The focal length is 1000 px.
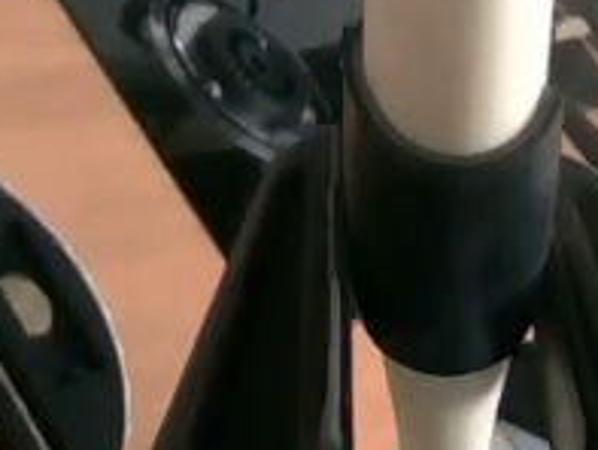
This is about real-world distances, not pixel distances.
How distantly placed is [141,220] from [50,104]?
0.329ft

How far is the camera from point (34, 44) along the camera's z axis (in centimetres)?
70.4

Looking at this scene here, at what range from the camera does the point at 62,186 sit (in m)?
0.63

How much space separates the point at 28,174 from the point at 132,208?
7.8 centimetres

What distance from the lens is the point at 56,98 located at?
0.68 m

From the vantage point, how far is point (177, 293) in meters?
0.65

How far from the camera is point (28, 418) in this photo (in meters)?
0.25

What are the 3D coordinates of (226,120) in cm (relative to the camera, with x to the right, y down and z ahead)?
(-6.0, -8.7, 82.2)

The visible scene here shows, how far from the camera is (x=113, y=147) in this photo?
27.39 inches

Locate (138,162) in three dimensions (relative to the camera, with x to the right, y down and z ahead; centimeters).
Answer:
(-11.3, -4.4, 70.6)

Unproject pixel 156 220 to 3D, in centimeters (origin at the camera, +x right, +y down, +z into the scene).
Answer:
(-9.7, -0.3, 67.9)

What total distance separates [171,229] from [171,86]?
160mm

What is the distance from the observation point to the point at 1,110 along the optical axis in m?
0.64

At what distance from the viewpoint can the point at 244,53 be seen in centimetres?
87.2

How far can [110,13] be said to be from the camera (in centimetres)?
79.4
